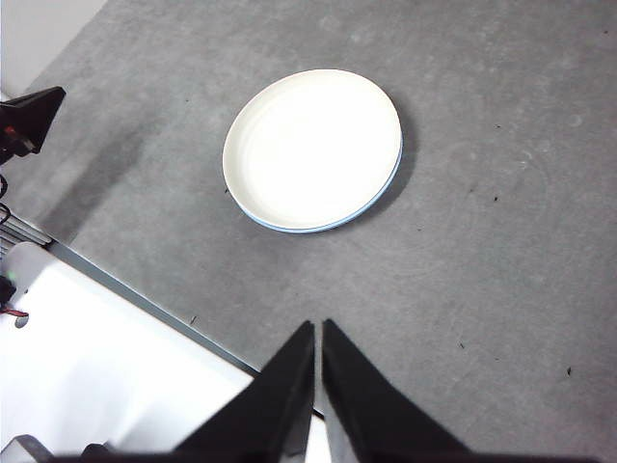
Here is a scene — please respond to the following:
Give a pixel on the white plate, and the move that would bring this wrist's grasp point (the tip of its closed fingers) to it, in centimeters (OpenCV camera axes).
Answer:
[310,147], offset (-0.7, -12.6, 38.3)

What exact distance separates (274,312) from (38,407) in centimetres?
27.5

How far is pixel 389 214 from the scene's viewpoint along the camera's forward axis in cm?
45.0

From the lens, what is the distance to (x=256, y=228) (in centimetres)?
49.0

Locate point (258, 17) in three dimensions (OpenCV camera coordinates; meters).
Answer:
(-0.085, -0.316, 0.650)

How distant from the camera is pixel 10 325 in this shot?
52.0 centimetres

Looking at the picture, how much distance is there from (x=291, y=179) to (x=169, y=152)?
19.3 cm

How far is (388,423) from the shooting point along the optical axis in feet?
0.239

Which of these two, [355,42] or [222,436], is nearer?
[222,436]

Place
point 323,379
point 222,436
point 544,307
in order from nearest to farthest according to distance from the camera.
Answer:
point 222,436 < point 323,379 < point 544,307

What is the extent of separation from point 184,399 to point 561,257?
1.225ft

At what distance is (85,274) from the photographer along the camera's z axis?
0.527 m

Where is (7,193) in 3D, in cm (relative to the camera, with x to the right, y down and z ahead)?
(-44.5, -5.3, 62.8)

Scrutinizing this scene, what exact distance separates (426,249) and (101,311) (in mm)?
364

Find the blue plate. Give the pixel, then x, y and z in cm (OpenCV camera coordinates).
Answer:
(386, 186), at (7.0, -4.4, 43.8)

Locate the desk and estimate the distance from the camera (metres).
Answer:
[482, 242], 0.411 metres

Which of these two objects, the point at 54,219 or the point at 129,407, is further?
the point at 54,219

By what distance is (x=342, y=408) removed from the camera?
8.7 centimetres

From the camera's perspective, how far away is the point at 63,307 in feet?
1.674

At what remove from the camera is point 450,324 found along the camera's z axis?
0.387 meters
